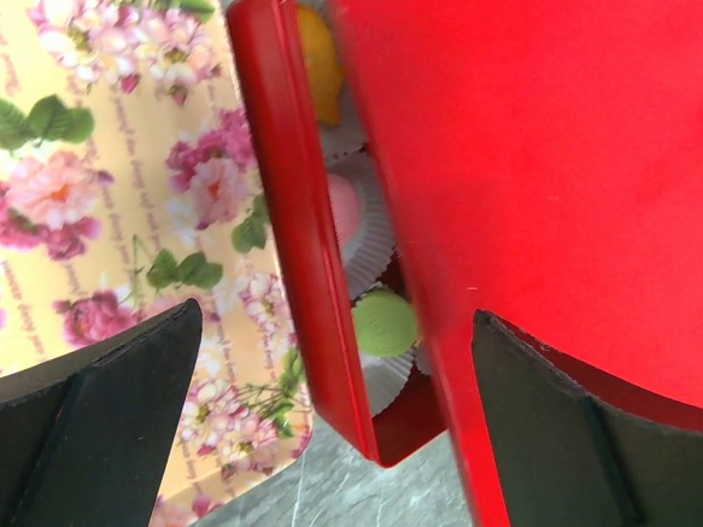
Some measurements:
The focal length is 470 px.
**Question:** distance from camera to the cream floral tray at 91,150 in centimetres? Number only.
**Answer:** 19.9

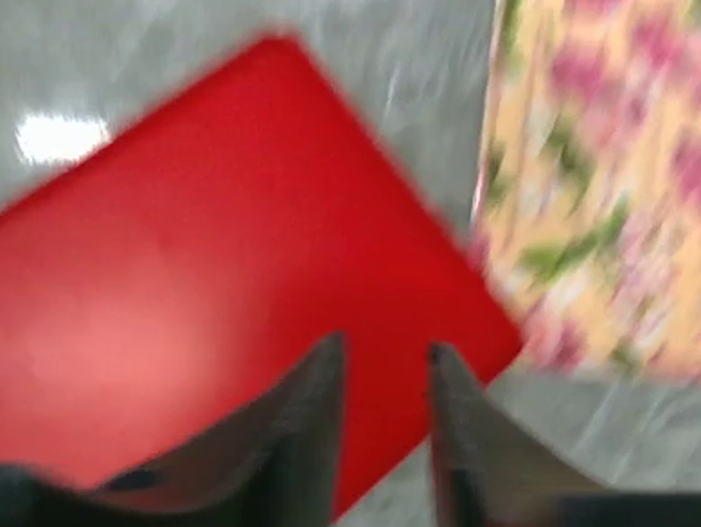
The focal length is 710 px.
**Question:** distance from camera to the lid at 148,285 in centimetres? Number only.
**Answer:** 34.1

